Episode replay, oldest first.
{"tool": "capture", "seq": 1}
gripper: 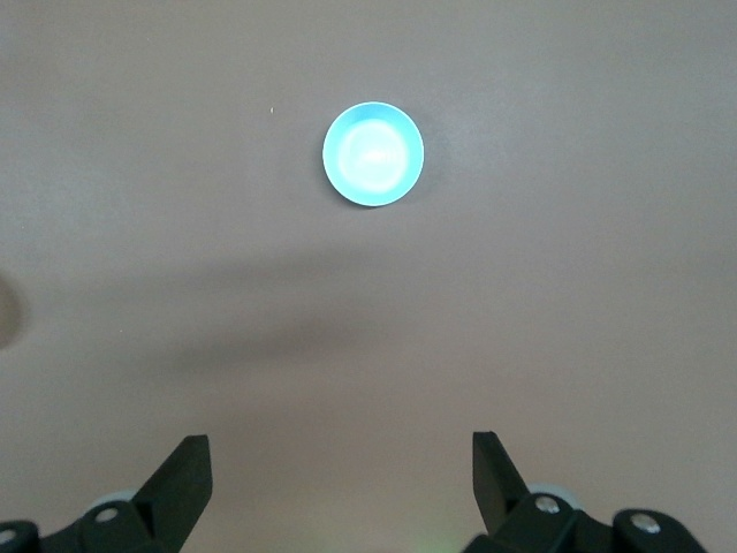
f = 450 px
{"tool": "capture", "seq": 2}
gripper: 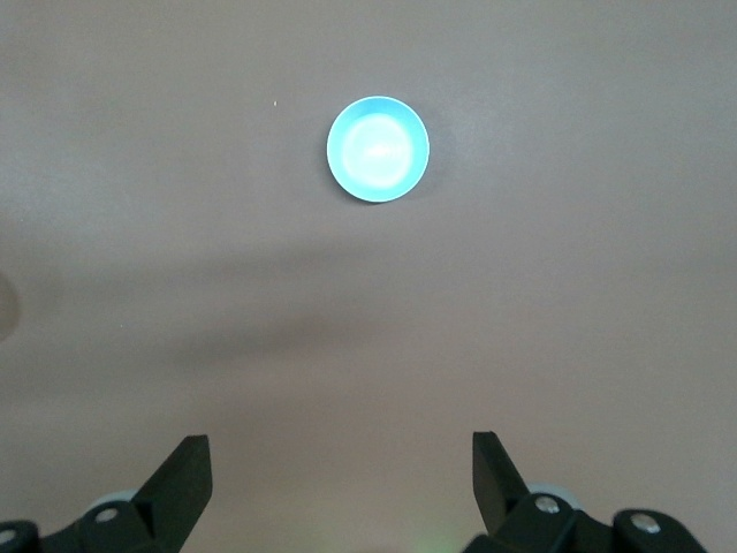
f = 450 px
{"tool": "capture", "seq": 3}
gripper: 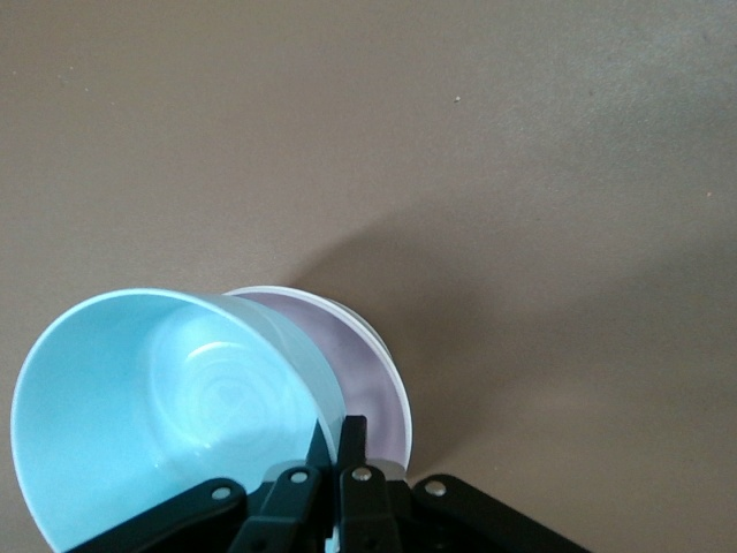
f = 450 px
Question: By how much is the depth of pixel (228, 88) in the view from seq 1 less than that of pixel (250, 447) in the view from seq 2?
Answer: 8.5 centimeters.

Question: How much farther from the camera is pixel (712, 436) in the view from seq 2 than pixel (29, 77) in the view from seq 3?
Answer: 40.0 centimeters.

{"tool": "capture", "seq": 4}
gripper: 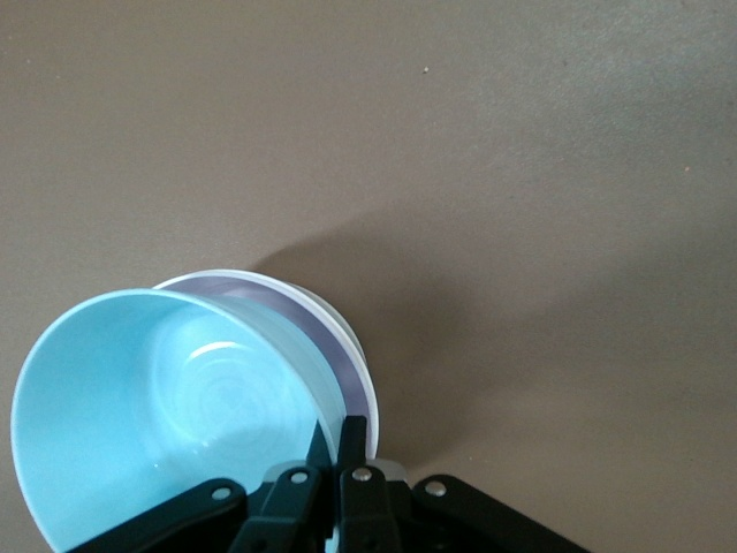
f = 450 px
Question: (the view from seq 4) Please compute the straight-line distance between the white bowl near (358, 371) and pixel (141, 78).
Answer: Around 17.1 centimeters.

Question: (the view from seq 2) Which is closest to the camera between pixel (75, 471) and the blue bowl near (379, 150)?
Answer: The blue bowl near (379, 150).

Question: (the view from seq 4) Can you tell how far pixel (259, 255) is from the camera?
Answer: Around 21.2 centimeters.

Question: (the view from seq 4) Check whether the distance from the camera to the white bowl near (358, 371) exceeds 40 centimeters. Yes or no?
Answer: No.

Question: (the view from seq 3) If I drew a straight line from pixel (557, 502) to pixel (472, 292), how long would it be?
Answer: Around 11.2 centimeters.

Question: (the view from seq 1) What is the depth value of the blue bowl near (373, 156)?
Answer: Around 55.8 centimeters.

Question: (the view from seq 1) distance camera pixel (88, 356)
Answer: Around 60.7 centimeters.

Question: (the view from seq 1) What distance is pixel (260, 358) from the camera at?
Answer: Around 61.1 centimeters.

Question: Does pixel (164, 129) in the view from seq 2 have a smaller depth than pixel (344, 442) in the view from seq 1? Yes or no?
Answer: Yes.

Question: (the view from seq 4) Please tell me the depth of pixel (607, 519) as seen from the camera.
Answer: Around 20.5 centimeters.

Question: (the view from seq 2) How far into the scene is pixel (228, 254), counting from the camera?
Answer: Around 57.9 centimeters.

